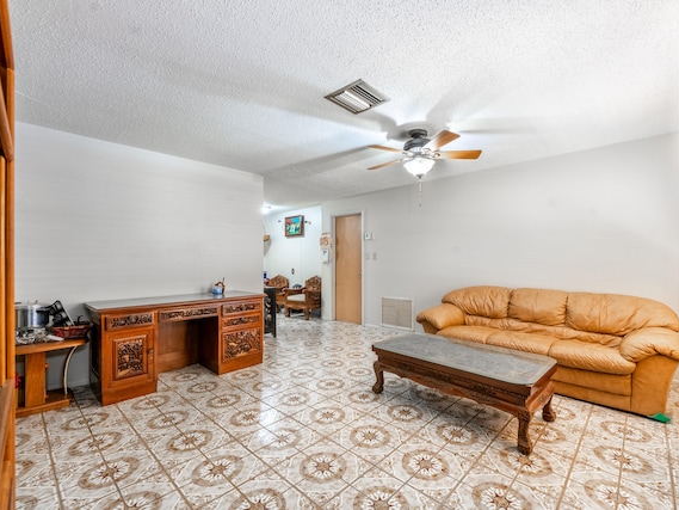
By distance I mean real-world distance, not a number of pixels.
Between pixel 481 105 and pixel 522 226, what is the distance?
2000 millimetres

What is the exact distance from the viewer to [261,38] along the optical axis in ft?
5.90

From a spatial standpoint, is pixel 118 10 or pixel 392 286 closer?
pixel 118 10

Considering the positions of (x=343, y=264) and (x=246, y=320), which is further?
(x=343, y=264)

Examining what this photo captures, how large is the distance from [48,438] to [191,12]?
275 centimetres

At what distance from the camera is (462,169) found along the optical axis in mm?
4165

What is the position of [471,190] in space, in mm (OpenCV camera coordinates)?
(1789, -866, 4331)

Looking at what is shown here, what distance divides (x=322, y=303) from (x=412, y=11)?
539 cm

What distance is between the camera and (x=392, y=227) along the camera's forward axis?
5302mm

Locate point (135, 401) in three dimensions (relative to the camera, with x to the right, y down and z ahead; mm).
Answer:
(-1696, 1227, 2842)

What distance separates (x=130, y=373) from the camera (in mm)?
2910

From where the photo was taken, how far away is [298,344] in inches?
181

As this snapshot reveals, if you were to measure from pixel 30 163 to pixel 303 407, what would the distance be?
123 inches

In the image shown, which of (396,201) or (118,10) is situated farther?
(396,201)

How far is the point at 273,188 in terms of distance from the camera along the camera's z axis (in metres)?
5.36

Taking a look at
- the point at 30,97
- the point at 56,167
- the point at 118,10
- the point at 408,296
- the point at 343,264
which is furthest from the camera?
the point at 343,264

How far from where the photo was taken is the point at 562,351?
8.88 ft

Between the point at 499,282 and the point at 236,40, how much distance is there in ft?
12.3

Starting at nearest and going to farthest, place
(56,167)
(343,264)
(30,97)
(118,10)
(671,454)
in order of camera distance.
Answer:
(118,10) → (671,454) → (30,97) → (56,167) → (343,264)

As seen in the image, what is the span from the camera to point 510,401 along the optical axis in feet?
6.73

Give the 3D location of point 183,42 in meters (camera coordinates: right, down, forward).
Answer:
(-0.85, -1.16, 1.84)

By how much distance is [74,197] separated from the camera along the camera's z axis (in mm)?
3173

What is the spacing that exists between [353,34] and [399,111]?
907 mm
